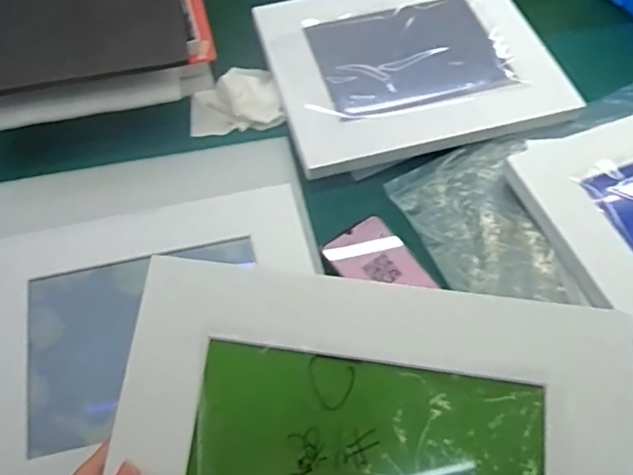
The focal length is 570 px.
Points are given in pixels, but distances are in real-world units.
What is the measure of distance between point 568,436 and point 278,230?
28.8cm

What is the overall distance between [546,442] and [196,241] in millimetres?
323

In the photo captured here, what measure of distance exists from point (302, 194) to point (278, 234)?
0.057 m

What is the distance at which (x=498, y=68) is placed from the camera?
0.647 meters

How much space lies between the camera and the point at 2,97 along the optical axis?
1.728 feet

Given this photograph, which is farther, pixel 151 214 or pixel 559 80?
pixel 559 80

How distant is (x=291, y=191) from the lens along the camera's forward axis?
0.561 metres

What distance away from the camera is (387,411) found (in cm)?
35.0

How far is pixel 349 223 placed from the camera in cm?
56.4

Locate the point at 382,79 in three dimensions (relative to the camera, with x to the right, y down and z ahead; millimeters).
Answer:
(71, -177, 634)

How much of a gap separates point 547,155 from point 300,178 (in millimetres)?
239

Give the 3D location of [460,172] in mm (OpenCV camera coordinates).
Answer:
(146, -68, 595)

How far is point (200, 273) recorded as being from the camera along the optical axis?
376 millimetres

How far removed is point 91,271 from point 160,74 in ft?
0.707

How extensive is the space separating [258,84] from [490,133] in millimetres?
253

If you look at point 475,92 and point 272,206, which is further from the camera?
point 475,92

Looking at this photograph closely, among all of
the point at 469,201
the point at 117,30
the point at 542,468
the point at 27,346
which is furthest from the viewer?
the point at 469,201

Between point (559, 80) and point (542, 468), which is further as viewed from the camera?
point (559, 80)

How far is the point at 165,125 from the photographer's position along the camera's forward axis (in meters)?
0.608

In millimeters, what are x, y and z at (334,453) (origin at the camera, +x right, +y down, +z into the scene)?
(9, 127, 347)

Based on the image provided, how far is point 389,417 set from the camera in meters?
0.350

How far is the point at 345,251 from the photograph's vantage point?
21.68 inches

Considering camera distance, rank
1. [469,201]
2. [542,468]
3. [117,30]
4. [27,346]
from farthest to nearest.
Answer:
[469,201] → [117,30] → [27,346] → [542,468]
